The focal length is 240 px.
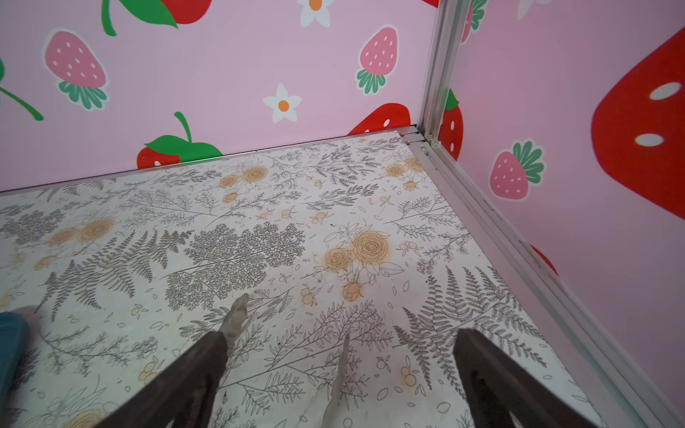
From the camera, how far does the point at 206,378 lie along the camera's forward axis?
0.272 feet

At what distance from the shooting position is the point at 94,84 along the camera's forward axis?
333 mm

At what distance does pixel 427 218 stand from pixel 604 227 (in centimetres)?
15.8

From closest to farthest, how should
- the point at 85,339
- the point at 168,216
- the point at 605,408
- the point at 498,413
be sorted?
the point at 498,413
the point at 605,408
the point at 85,339
the point at 168,216

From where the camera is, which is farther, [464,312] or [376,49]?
[376,49]

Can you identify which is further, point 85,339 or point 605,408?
point 85,339

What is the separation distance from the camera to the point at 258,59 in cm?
34.4

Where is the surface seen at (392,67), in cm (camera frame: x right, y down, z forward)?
(8.6, -21.1, 37.6)

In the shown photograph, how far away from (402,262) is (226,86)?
34.2 centimetres

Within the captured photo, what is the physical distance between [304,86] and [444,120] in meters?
0.25

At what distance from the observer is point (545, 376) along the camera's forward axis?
18.9 centimetres

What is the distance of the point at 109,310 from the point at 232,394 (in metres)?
0.17

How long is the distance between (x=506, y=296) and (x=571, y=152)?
146 millimetres

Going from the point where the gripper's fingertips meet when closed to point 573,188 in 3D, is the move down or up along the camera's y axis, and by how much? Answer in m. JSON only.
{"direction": "up", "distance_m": 0.072}

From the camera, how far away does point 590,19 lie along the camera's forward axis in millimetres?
201

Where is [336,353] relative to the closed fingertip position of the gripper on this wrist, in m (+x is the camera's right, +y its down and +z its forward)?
(-0.001, 0.063, 0.112)

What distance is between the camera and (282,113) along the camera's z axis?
39.4 cm

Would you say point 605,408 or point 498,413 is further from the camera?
point 605,408

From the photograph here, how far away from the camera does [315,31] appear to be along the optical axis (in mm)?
333

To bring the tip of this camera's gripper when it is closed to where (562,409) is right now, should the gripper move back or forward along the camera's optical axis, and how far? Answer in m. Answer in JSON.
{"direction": "back", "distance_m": 0.036}

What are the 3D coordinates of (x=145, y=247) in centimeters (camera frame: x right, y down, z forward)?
(-24.3, 4.1, 30.2)

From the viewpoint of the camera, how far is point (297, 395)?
0.19m

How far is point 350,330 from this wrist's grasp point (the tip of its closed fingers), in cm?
13.4

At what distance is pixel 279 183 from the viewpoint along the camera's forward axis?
0.38 metres

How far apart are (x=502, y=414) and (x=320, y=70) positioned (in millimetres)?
395

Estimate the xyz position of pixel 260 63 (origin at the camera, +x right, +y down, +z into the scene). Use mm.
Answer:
(-111, -201, 347)

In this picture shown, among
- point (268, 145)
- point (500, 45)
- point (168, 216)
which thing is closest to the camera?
point (500, 45)
